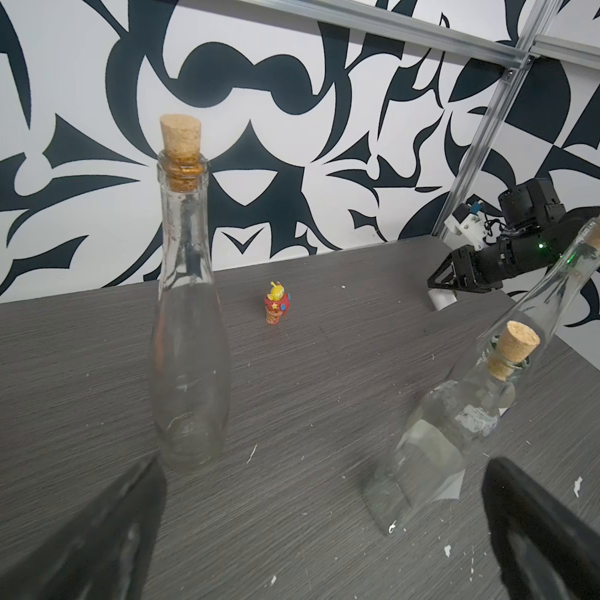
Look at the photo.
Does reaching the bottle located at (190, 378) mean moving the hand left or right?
Left.
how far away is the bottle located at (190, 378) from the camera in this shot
28.2 centimetres.
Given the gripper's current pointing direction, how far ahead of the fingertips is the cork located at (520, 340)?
12.2 centimetres.
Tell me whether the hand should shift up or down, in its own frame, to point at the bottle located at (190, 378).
Down.
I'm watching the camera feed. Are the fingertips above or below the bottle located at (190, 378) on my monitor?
Below.
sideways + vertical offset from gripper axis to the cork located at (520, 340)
Right by 13.5 centimetres, down by 4.2 centimetres.
